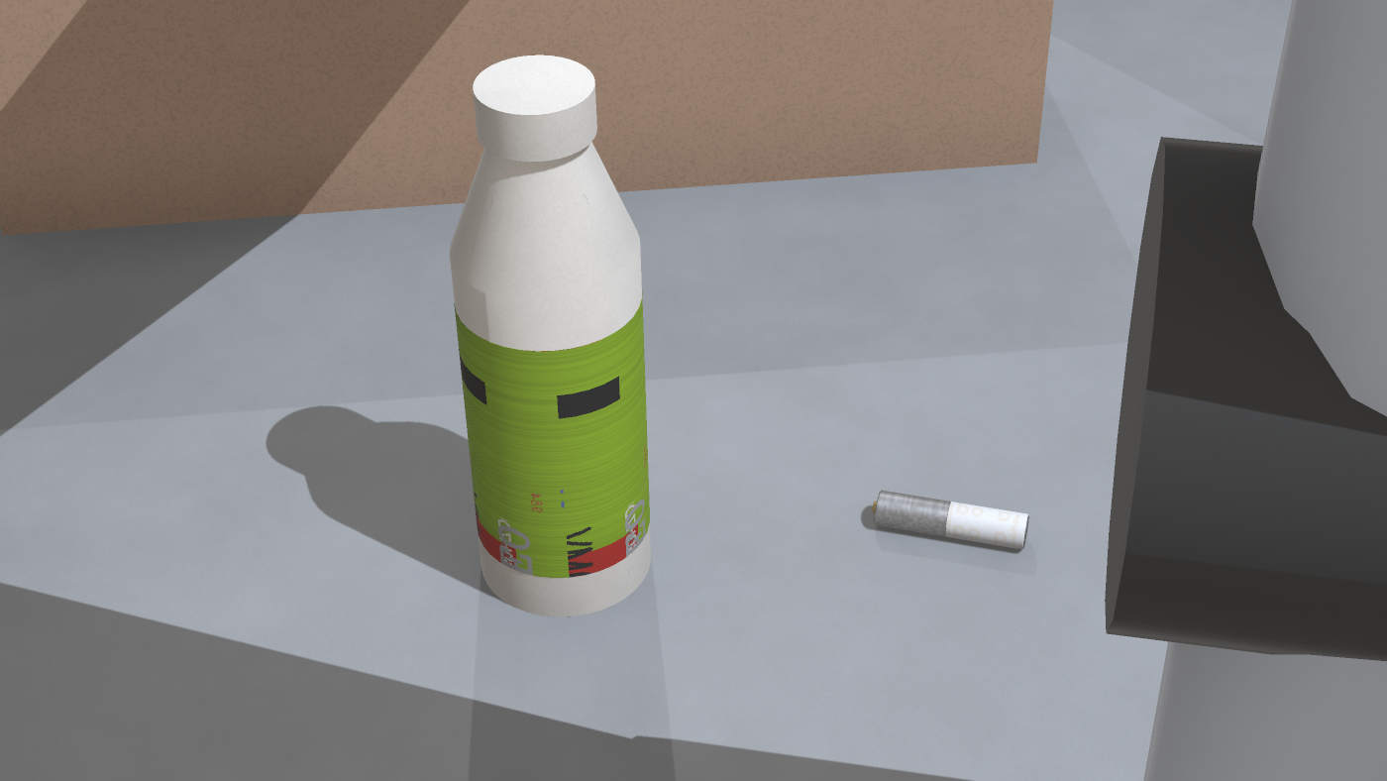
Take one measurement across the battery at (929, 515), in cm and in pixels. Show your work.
Actual span ≈ 4.5 cm
Edges: (872, 506), (1027, 532)
Span in the image = √((1027 - 872)² + (532 - 506)²) = 157 px
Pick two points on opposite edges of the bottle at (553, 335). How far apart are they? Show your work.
Actual span ≈ 4.8 cm
Edges: (458, 339), (643, 332)
Span in the image = √((643 - 458)² + (339 - 332)²) = 185 px
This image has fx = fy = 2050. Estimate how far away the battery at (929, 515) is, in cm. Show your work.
Depth = focal length × actual span / span in the image = 2050 × 4.5 / 157 = 58.8 cm
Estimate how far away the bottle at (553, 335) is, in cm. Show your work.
Depth = focal length × actual span / span in the image = 2050 × 4.8 / 185 = 53.2 cm
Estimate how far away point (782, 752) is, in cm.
53.8
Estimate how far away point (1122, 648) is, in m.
0.567
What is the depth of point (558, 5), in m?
0.710
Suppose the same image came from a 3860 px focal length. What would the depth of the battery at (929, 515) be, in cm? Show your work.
Depth = focal length × actual span / span in the image = 3860 × 4.5 / 157 = 110.6 cm
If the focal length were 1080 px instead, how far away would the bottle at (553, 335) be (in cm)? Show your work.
Depth = focal length × actual span / span in the image = 1080 × 4.8 / 185 = 28.0 cm
